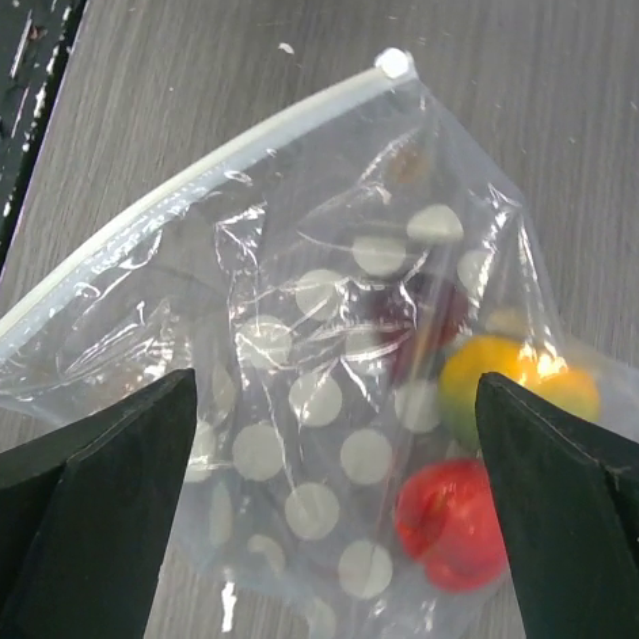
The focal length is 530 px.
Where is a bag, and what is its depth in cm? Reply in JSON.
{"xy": [341, 269], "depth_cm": 30.3}
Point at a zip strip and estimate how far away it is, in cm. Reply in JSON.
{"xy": [168, 201], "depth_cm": 21.5}
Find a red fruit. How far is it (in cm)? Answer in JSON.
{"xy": [447, 523], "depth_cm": 24.1}
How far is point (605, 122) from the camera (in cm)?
34.4
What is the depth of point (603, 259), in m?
0.330
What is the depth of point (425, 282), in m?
0.310
